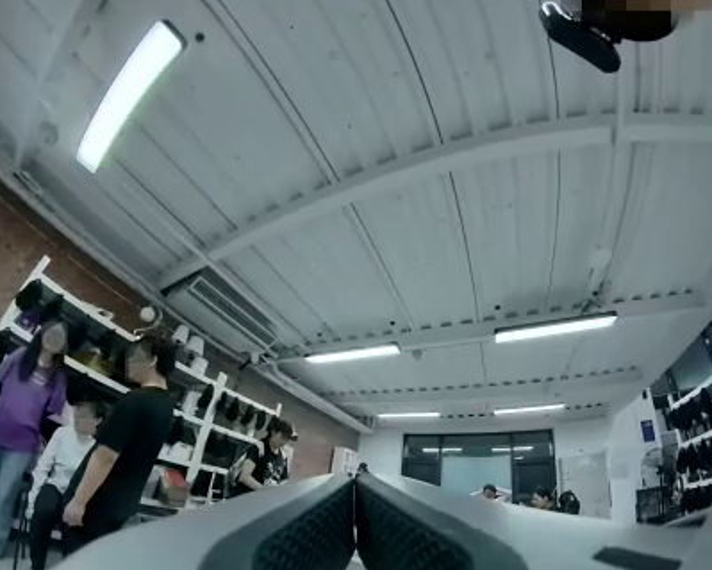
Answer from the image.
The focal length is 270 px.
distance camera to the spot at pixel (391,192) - 1.95m
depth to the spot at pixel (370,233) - 2.24m
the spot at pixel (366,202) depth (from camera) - 2.05m
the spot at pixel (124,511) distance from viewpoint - 0.69m
